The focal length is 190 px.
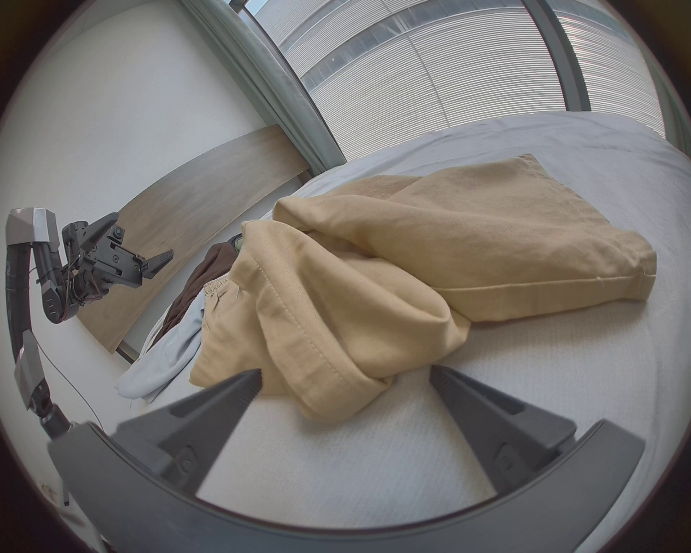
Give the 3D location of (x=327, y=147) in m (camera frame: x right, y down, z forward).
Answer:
(-0.107, -0.807, 1.022)

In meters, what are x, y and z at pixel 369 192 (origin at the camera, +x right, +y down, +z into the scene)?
(0.030, -0.100, 0.209)

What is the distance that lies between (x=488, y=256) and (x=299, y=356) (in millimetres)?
91

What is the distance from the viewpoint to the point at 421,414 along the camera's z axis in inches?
2.68

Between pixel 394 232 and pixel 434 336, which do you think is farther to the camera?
pixel 394 232

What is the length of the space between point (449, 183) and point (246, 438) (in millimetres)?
245

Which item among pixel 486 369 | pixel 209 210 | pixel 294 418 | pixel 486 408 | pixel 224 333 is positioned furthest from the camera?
pixel 209 210

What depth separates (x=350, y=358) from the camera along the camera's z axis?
0.08 m

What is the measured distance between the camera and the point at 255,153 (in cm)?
89.9

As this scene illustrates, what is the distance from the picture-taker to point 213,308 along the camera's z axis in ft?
0.81

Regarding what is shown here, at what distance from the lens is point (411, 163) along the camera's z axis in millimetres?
351

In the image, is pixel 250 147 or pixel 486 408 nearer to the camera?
pixel 486 408

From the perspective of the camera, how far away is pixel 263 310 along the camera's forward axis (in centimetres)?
9.1

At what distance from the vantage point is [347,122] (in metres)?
0.92

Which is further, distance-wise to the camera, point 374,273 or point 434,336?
point 374,273

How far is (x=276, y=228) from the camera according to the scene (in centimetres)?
11.8

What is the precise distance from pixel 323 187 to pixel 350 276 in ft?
2.02

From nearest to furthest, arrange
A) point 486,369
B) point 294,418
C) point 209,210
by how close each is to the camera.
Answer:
1. point 486,369
2. point 294,418
3. point 209,210

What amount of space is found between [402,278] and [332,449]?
0.302ft

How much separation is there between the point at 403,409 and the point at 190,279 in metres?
0.55

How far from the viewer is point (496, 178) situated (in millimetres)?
127

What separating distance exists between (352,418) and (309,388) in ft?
0.11

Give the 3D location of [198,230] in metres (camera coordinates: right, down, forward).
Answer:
(-0.670, -0.211, 0.702)
